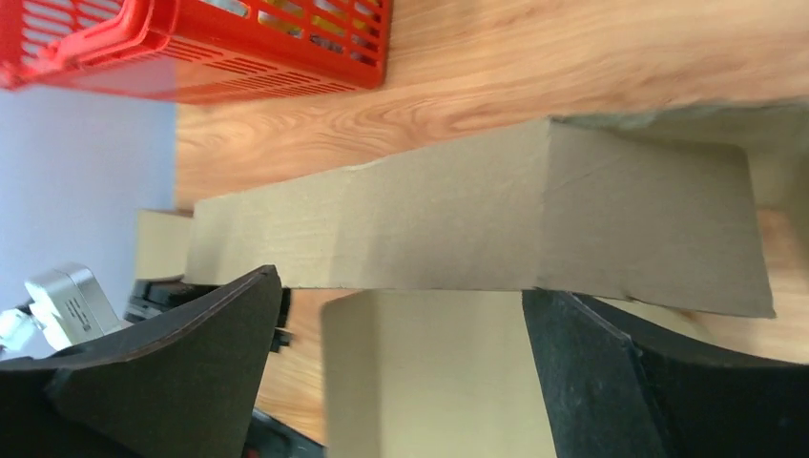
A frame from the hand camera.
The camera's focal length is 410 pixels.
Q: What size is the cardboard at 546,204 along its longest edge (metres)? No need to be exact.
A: 0.25 metres
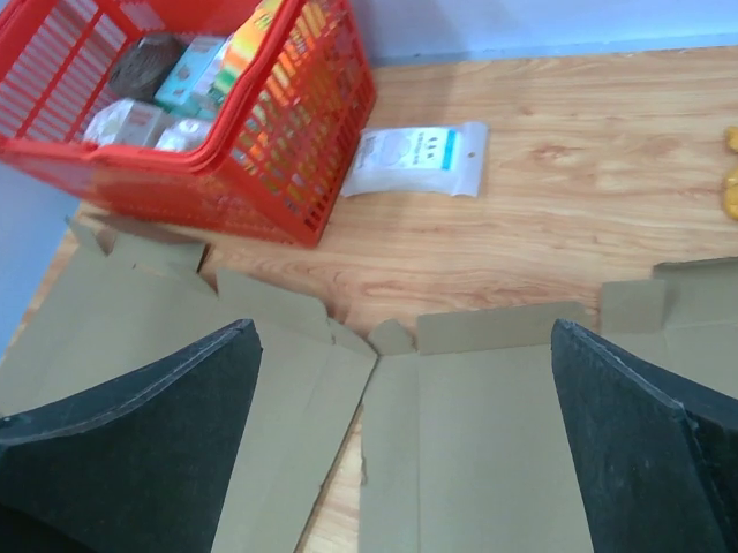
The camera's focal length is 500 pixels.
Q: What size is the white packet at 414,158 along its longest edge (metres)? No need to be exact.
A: 0.16 metres
